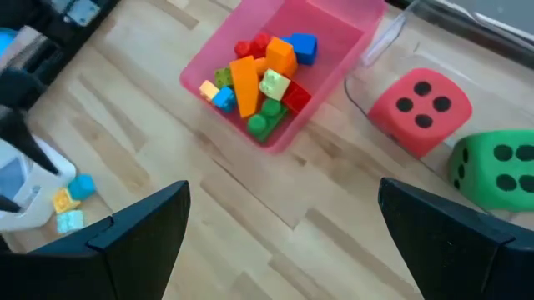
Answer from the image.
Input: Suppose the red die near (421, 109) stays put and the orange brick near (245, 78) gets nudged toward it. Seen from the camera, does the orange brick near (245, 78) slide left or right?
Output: right
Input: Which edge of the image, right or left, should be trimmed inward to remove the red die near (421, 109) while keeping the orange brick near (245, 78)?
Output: right
